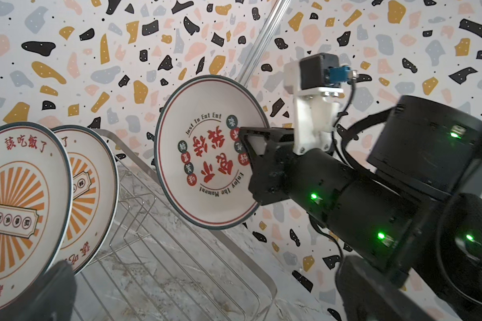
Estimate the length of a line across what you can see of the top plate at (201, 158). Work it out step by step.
Real size: about 19.6 cm
Edges: (199, 225), (218, 76)
Size in the image = sqrt((218 - 199)^2 + (225 - 76)^2) = 150 px
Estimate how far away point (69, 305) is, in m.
0.090
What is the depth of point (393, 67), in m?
0.688
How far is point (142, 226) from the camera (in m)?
0.522
